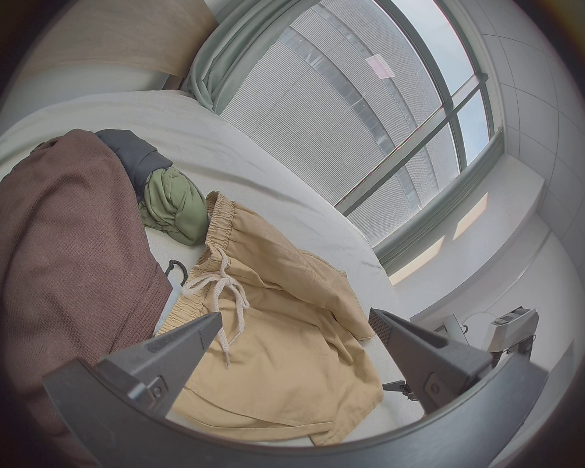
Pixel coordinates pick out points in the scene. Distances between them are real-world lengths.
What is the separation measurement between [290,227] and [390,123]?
1396 mm

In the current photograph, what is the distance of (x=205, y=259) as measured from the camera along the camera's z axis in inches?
7.18

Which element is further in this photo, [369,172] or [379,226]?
[379,226]

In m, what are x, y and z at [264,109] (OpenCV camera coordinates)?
(-0.189, -0.865, 0.916)

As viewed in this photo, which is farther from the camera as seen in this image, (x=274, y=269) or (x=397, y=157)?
(x=397, y=157)

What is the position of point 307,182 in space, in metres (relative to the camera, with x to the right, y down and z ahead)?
(0.134, -0.455, 1.362)

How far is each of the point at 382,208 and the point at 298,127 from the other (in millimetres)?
1132

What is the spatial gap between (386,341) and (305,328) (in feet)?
0.667

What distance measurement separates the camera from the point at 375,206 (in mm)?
1466

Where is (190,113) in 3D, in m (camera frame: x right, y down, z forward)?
(-0.443, -0.528, 0.508)

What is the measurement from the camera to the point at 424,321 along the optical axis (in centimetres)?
157.4

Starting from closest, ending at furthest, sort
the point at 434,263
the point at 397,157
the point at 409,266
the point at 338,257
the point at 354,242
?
the point at 338,257 → the point at 354,242 → the point at 397,157 → the point at 434,263 → the point at 409,266

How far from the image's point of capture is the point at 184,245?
20.2 cm

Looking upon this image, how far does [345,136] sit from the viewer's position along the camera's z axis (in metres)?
1.115

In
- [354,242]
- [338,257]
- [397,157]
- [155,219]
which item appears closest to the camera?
[155,219]

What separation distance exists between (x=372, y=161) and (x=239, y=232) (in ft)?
4.940

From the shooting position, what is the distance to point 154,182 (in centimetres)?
17.0

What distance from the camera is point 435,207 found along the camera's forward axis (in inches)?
55.87

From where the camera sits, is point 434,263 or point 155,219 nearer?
point 155,219

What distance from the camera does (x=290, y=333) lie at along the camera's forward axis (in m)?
0.223

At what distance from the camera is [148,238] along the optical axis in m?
0.165

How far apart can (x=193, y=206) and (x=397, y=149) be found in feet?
5.541

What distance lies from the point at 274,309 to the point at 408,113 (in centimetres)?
177.1
